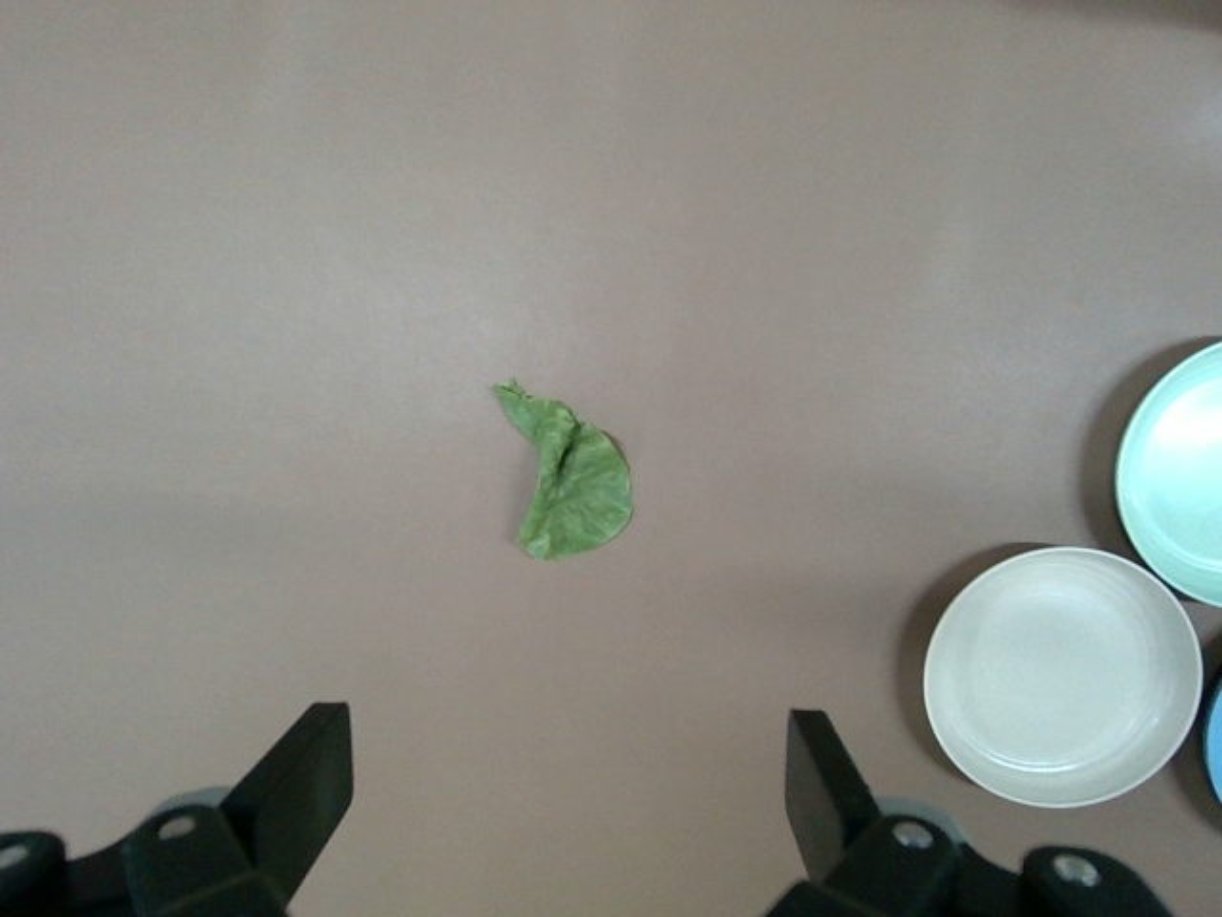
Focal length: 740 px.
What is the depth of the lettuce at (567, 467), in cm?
57.7
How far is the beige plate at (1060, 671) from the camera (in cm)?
56.4
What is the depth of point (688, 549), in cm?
57.5
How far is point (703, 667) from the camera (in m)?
0.58
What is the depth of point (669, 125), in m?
0.55
